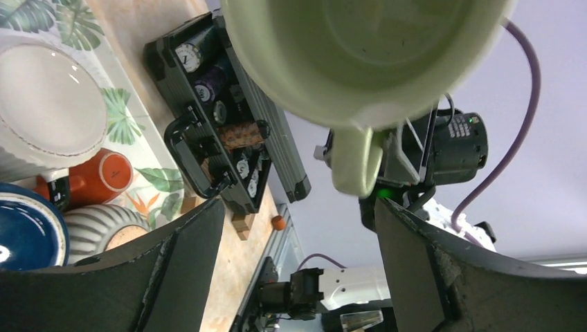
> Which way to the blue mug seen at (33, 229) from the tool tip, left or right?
Left
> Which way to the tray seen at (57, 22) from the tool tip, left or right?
Left
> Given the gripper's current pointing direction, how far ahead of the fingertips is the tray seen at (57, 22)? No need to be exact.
9 in
